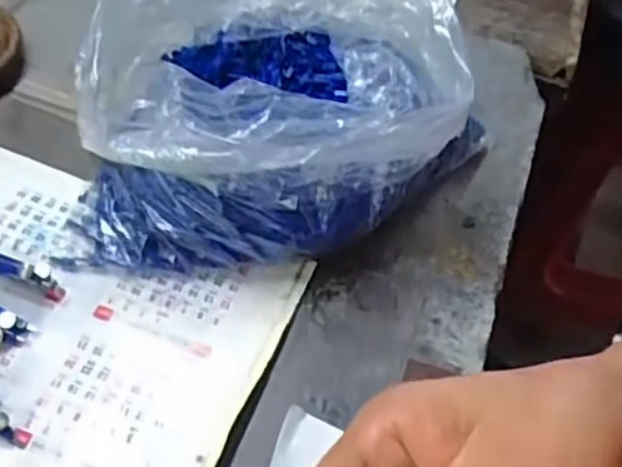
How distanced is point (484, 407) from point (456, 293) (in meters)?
0.173

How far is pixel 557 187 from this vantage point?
3.079 feet

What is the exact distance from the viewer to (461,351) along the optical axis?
374mm

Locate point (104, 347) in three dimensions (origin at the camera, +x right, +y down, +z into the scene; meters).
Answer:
(-0.099, 0.055, 0.356)

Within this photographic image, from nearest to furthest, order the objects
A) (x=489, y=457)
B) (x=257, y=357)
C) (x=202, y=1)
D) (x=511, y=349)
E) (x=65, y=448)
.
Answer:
(x=489, y=457) → (x=65, y=448) → (x=257, y=357) → (x=202, y=1) → (x=511, y=349)

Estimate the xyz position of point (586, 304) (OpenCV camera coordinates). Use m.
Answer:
(0.387, 0.100, 1.066)

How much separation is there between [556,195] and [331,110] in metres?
0.659

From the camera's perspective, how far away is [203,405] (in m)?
0.339

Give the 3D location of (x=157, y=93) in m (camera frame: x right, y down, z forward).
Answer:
(-0.080, -0.073, 0.383)

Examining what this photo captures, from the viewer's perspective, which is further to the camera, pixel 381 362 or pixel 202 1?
pixel 202 1

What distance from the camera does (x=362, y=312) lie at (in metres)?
0.386

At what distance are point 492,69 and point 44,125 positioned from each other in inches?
12.17

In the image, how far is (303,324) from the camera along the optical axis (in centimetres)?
37.7

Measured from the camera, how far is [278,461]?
1.057 feet

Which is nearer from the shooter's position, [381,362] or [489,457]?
[489,457]

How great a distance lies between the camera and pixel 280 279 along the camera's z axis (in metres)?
0.394

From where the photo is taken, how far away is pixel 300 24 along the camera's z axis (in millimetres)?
439

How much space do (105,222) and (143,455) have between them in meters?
0.127

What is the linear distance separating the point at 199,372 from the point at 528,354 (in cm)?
84.2

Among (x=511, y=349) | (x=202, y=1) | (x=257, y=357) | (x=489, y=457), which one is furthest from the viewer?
(x=511, y=349)

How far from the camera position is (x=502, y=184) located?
449 mm

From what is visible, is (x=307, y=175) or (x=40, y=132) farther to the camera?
(x=40, y=132)

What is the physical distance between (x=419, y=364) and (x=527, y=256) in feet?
2.301
